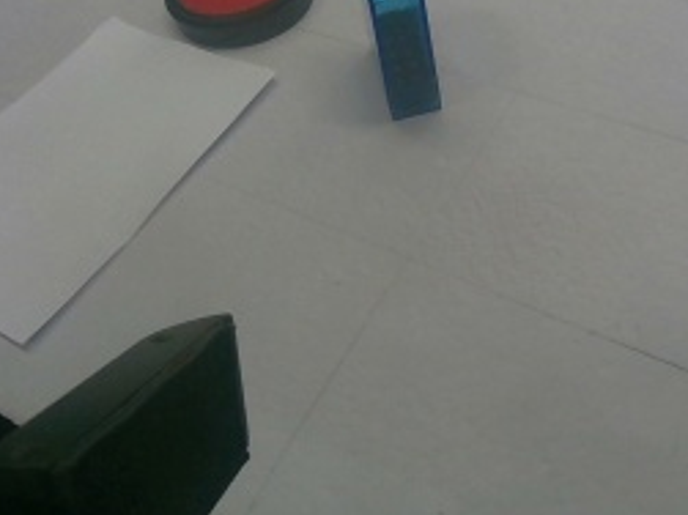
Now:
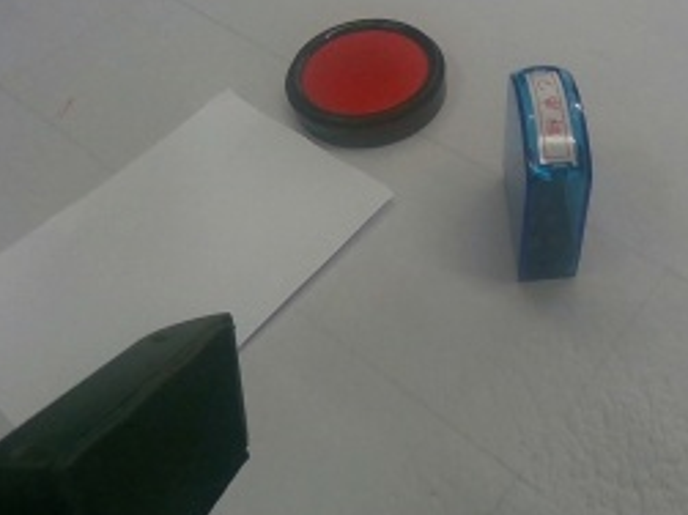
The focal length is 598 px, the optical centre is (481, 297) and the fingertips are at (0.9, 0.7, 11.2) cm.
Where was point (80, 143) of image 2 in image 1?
out of view
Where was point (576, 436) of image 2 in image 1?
[454, 222]
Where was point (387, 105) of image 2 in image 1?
[260, 0]
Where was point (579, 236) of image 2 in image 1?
[432, 64]
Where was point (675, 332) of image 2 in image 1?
[529, 135]
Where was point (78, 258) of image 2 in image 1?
out of view
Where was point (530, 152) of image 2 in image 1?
out of view
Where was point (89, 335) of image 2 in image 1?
[12, 227]
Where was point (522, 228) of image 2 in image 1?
[382, 71]
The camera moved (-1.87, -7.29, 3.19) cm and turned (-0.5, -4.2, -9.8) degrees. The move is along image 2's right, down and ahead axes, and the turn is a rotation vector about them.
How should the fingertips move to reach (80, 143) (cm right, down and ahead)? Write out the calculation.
In image 1: out of view, so can't triangulate
Estimated depth ≈ 26.1 cm
Right of the camera ≈ -17.7 cm
Down from the camera ≈ -6.8 cm
Offset = (right, down, depth) - fingertips = (-17.7, -6.8, 26.1) - (0.9, 0.7, 11.2) = (-18.6, -7.5, 14.9) cm
If I closed now, would that point be between the fingertips? no
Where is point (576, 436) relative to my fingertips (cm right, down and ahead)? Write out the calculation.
In image 1: (454, 222)
Lens distortion: small
Corrected for the turn = (454, 222) rotated by (0.5, 4.2, 9.8) degrees = (511, 217)
Disparity in y = 217 - 436 = -219 px
Pixels from centre = 217 - 297 = -80 px
Depth = (focal length × move down - pixels from centre × move ahead) / disparity = (598 × (-7.29) - (-80) × 3.19) / (-219) = (-4359.42 - (-255.2)) / (-219) = -4104.22 / (-219) = 18.7 cm
Right of the camera = (x - centre x) × depth / focal length = (576 - 481) × 18.7 / 598 = 3.0 cm
Down from the camera = (y - centre y) × depth / focal length = (436 - 297) × 18.7 / 598 = 4.3 cm
Offset = (right, down, depth) - fingertips = (3.0, 4.3, 18.7) - (0.9, 0.7, 11.2) = (2.1, 3.6, 7.5) cm
If I closed now, would that point be between the fingertips? no
